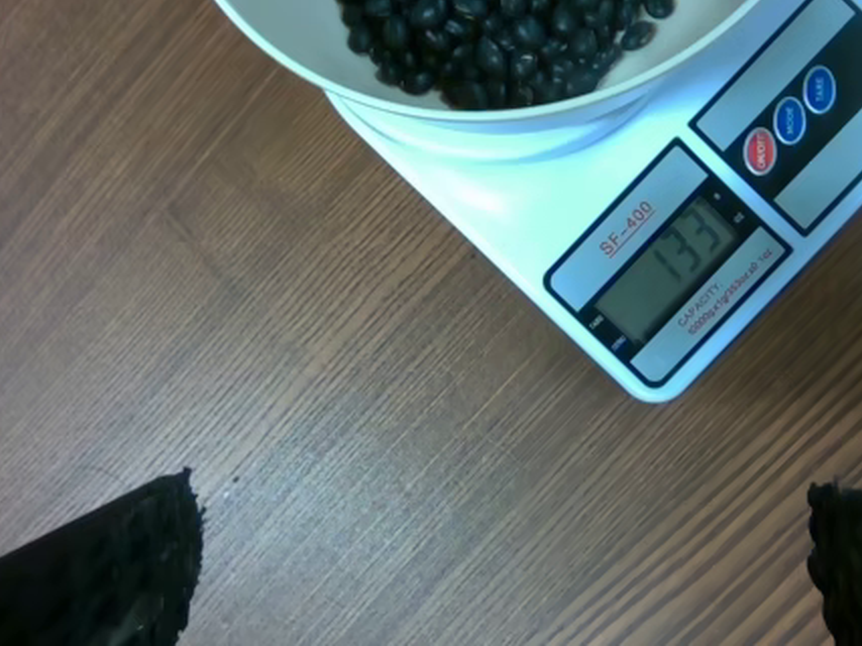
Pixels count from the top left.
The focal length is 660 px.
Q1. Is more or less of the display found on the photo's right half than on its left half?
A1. More

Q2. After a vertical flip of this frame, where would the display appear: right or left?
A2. Right

